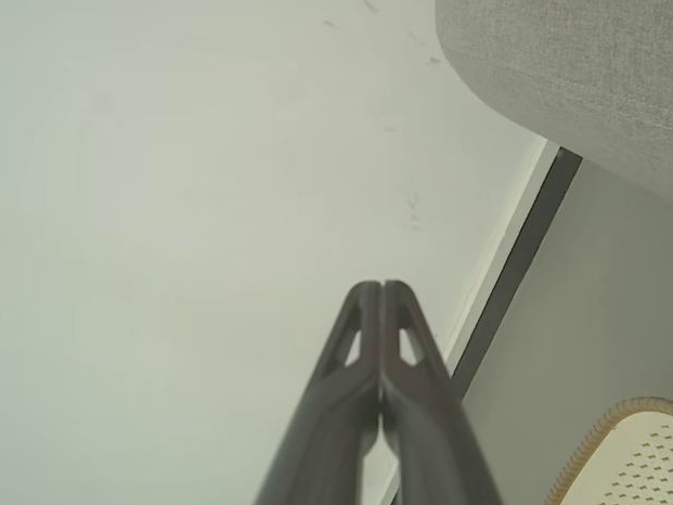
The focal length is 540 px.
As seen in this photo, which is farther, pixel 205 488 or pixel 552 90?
pixel 205 488

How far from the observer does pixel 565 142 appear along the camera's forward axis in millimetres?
335

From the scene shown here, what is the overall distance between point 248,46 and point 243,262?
26.7cm

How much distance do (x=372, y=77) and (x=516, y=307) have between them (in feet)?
1.328

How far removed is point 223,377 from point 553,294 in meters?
0.497

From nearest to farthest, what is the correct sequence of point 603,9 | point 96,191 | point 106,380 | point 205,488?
point 603,9, point 96,191, point 106,380, point 205,488

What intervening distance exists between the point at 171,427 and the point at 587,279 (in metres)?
0.654

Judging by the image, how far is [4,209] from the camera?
0.649 m

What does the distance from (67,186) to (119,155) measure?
7.3 cm

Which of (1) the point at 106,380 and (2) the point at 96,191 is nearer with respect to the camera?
(2) the point at 96,191

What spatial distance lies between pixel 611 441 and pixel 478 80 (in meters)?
0.321

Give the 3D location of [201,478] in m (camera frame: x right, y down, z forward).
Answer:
(-0.224, 0.378, 0.881)

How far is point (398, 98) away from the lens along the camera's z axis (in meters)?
0.630

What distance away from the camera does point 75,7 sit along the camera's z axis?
1.845 ft

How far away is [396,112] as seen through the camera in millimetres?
638

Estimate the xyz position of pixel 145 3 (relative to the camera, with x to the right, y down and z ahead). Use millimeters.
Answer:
(-191, -253, 566)

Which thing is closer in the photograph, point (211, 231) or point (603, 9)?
point (603, 9)

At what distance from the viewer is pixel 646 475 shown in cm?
42.7

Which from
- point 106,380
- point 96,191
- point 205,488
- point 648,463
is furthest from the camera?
point 205,488

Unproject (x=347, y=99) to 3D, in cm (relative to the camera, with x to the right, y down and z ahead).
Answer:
(1.5, -18.0, 62.7)

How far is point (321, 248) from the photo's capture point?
2.330ft

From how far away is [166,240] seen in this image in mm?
686

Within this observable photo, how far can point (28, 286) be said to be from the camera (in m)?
0.697
